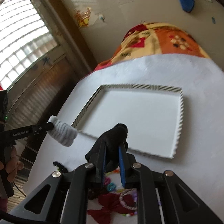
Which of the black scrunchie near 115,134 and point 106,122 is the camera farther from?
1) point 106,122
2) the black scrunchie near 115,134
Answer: 1
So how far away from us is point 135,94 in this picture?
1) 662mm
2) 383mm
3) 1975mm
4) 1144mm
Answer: 2
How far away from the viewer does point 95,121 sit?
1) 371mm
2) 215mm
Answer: 1
